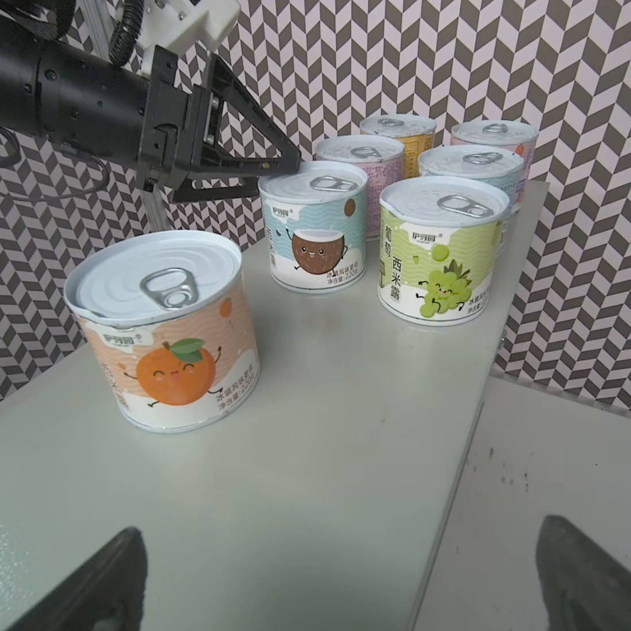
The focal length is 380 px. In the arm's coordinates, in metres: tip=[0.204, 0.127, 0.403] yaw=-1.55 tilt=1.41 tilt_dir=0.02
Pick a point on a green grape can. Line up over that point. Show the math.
Green grape can: at (444, 216)
Going straight down, the gripper lands at: (319, 622)
Error right in the picture ≈ 0.072 m
Error up in the picture ≈ 0.150 m
Picture right, in the arm's axes = (cos(yaw), sin(yaw)) = (cos(-1.55), sin(-1.55)) = (0.021, -1.000)
Picture up, in the arm's axes = (-sin(yaw), cos(yaw)) = (1.000, 0.021)
Move = error right * picture right + error up * picture up = 0.072 * (0.021, -1.000) + 0.150 * (1.000, 0.021) = (0.152, -0.069) m
New position = tip + move = (0.204, 0.127) + (0.152, -0.069) = (0.356, 0.058) m
Length of the move = sqrt(0.152^2 + (-0.069)^2) = 0.167 m
Lined up before moving (within 0.02 m)? 0.167 >= 0.02, so no
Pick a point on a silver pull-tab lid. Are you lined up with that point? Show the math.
Silver pull-tab lid: at (177, 296)
Going straight down, the gripper lands at: (319, 622)
Error right in the picture ≈ -0.057 m
Error up in the picture ≈ 0.093 m
Picture right, in the arm's axes = (cos(yaw), sin(yaw)) = (cos(-1.55), sin(-1.55)) = (0.021, -1.000)
Picture up, in the arm's axes = (-sin(yaw), cos(yaw)) = (1.000, 0.021)
Move = error right * picture right + error up * picture up = -0.057 * (0.021, -1.000) + 0.093 * (1.000, 0.021) = (0.092, 0.059) m
New position = tip + move = (0.204, 0.127) + (0.092, 0.059) = (0.296, 0.186) m
Length of the move = sqrt(0.092^2 + 0.059^2) = 0.109 m
Lined up (within 0.02 m)? 0.109 >= 0.02, so no
